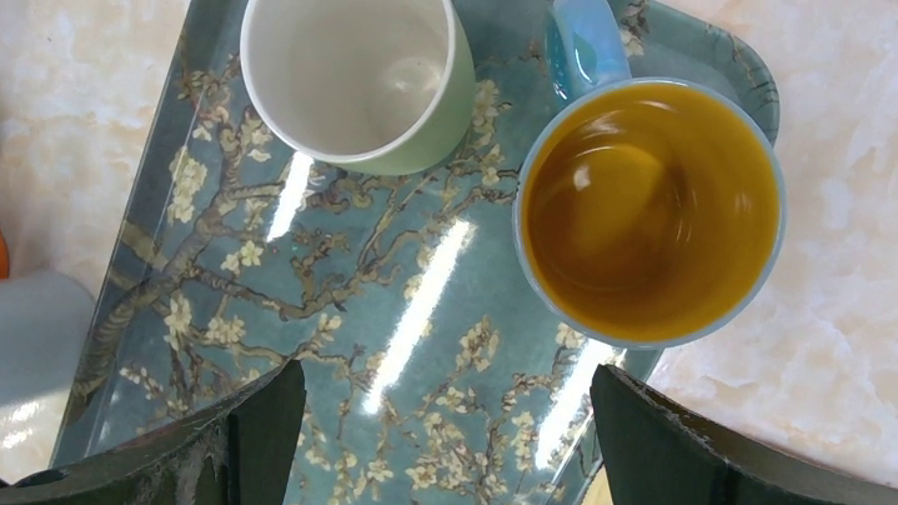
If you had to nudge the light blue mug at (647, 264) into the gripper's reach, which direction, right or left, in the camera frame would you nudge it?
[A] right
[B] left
[B] left
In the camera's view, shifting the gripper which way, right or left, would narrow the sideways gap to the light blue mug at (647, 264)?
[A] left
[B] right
[B] right
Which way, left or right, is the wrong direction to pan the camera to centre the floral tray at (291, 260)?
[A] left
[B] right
[B] right
